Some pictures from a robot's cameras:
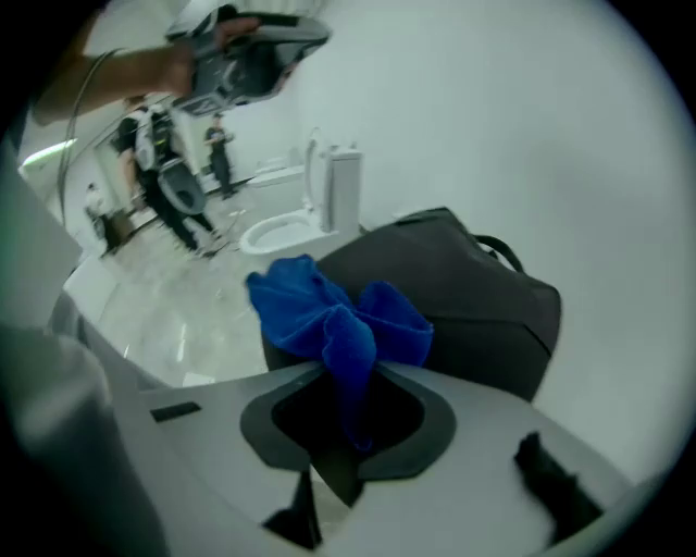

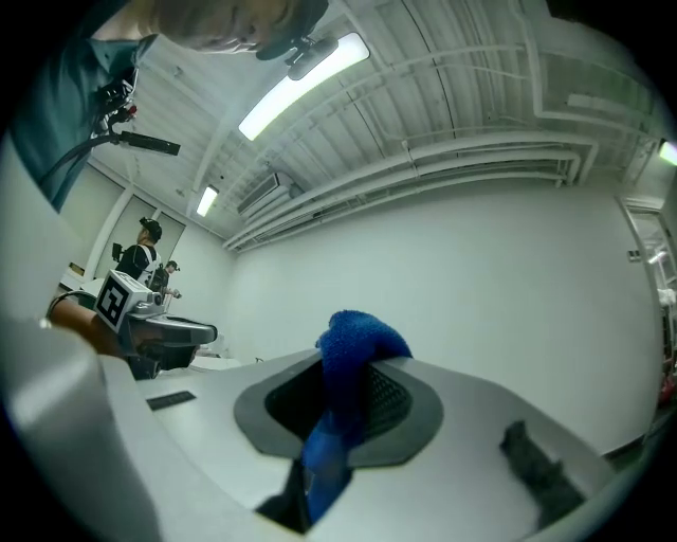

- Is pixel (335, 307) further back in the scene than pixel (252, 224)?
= no
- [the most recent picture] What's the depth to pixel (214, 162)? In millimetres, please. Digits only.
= 1598
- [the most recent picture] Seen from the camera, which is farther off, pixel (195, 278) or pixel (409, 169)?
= pixel (195, 278)
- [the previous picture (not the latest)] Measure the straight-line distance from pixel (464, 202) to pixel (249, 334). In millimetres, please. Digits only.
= 1284
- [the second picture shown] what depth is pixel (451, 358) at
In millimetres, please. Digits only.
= 828
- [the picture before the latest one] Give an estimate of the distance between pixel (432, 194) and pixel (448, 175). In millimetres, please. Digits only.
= 119
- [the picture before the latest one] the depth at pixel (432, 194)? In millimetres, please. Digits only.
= 668
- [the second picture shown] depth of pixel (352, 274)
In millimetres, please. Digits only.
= 1559
